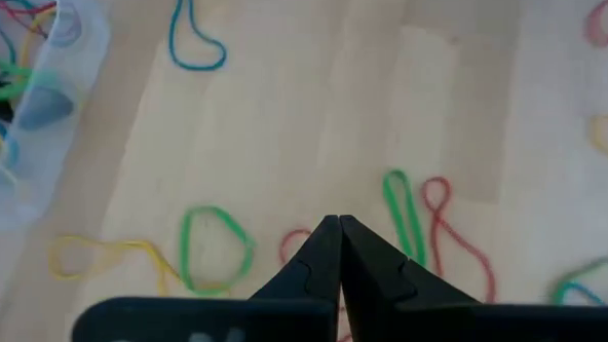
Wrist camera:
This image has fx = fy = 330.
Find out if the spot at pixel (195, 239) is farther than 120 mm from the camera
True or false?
true
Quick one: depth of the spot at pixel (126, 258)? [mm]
233 mm.
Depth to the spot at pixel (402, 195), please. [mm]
Its depth is about 247 mm.
